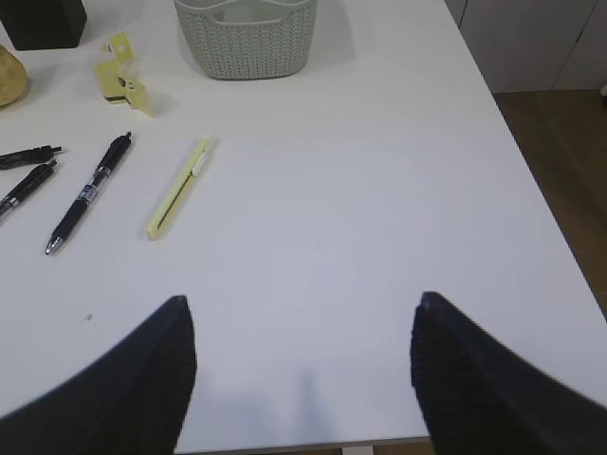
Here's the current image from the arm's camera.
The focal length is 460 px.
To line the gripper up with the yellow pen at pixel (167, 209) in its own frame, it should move 11 centimeters left and 9 centimeters down.
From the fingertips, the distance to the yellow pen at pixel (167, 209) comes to 30 centimeters.
